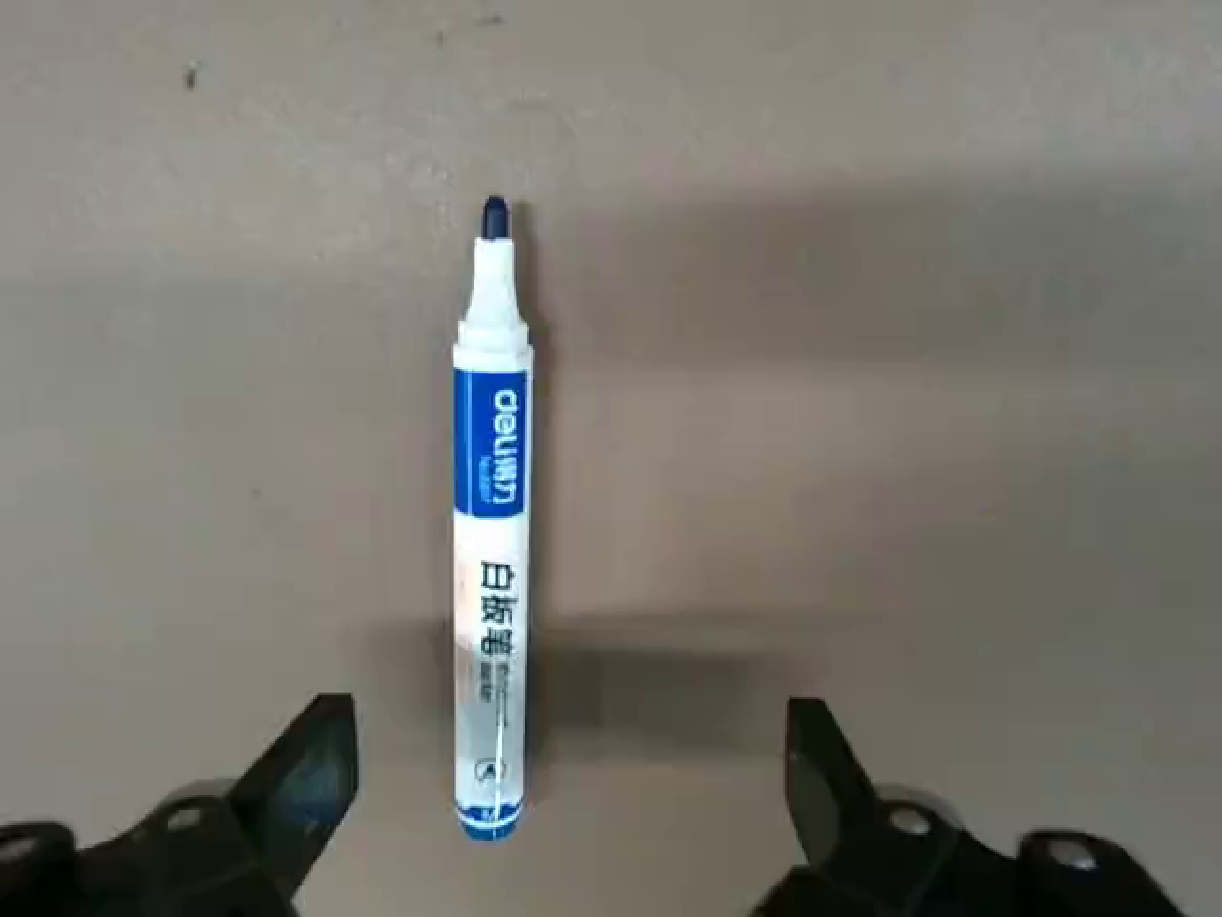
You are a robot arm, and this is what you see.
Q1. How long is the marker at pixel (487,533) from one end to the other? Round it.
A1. About 13 centimeters

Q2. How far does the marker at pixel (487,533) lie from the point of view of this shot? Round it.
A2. About 14 centimeters

